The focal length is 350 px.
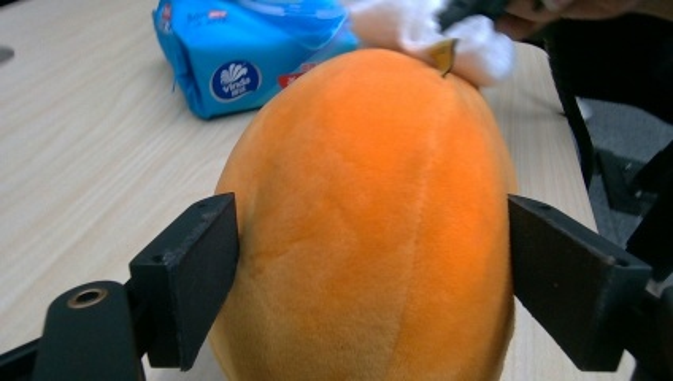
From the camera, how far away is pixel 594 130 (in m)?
1.36

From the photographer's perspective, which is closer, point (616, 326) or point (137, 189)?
point (616, 326)

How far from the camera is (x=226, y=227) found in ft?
0.28

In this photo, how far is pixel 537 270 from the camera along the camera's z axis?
0.264 feet

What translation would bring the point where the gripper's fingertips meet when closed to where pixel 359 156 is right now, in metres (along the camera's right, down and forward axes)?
(-0.004, -0.015, -0.035)

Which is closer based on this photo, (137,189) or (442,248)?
(442,248)

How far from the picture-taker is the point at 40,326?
0.16 m

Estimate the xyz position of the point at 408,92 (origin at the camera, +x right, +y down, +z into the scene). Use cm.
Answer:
(1.8, -2.4, 8.6)

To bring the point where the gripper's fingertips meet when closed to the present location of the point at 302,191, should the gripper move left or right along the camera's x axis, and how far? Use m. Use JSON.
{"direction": "left", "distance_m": 0.018}

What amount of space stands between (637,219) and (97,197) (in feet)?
4.52

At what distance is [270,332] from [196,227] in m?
0.03

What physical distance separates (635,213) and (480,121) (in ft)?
4.38

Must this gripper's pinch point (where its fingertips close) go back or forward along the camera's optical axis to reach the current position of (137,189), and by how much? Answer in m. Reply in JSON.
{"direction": "forward", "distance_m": 0.102}

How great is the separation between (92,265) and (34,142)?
5.01 inches

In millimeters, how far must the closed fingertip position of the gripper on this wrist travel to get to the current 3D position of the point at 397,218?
39

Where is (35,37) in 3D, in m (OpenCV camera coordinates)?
(-0.300, -0.153, 0.341)

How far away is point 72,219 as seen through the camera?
19.8 cm

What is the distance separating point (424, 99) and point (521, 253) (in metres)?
0.04

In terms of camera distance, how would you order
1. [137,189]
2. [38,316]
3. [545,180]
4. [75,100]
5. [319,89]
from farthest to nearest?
[75,100] > [545,180] > [137,189] > [38,316] > [319,89]

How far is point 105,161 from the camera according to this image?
9.08 inches

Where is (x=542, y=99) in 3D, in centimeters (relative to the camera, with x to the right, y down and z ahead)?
(18.8, -8.4, 31.4)

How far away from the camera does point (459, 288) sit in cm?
7.3

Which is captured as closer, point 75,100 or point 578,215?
point 578,215

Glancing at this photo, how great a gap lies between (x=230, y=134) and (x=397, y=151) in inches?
7.97

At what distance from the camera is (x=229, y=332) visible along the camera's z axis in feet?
0.29

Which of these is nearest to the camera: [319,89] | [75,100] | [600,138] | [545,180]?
[319,89]

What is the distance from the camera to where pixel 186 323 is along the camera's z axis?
0.216ft
